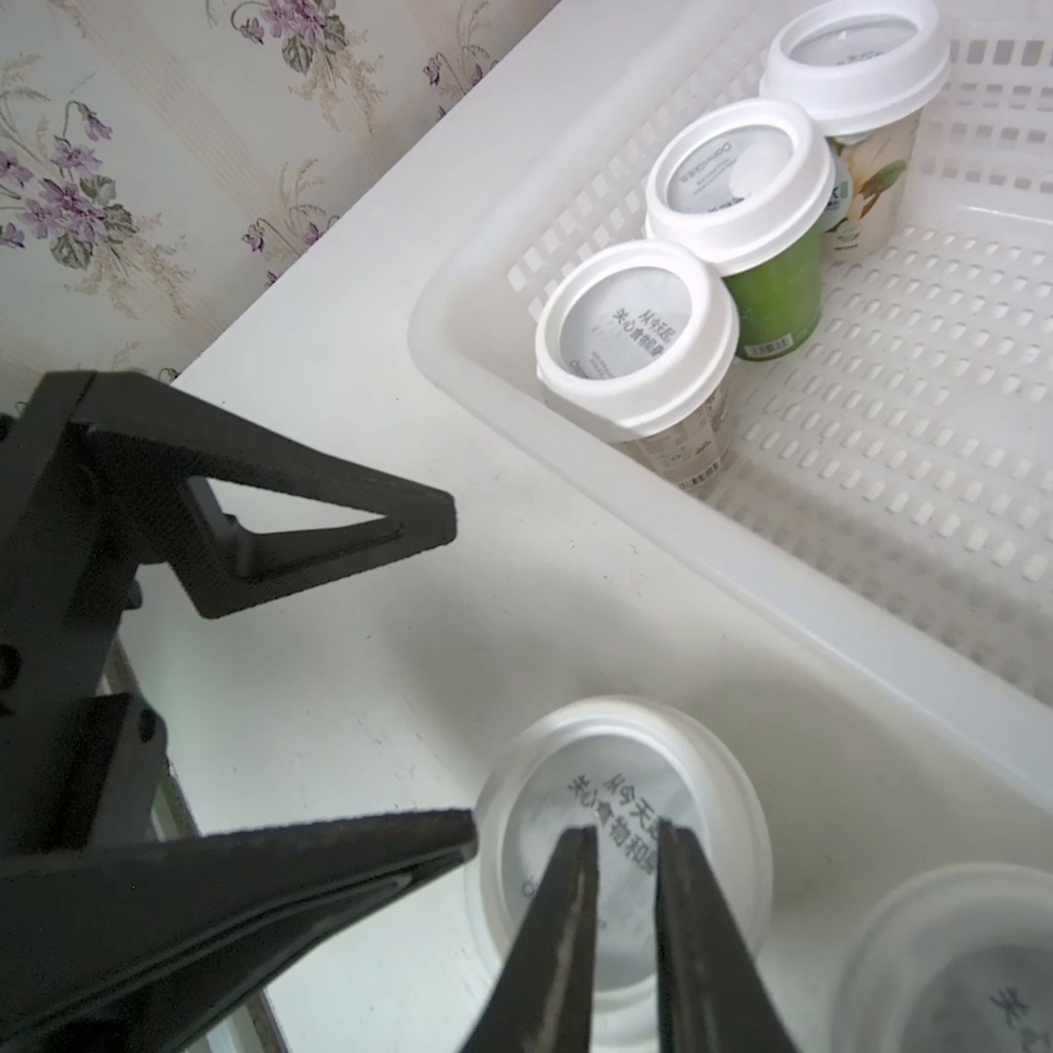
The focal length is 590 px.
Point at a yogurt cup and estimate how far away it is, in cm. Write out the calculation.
Pixel: (856, 60)
Endpoints: (760, 85), (914, 138)
Span in the image = √((914 − 760)² + (138 − 85)²) = 163 px
True span ≈ 6.7 cm
Distance from the camera = focal length × true span / span in the image = 590 × 6.7 / 163 = 24.3 cm
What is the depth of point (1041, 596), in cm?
19.6
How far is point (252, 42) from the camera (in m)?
0.473
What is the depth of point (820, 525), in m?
0.233
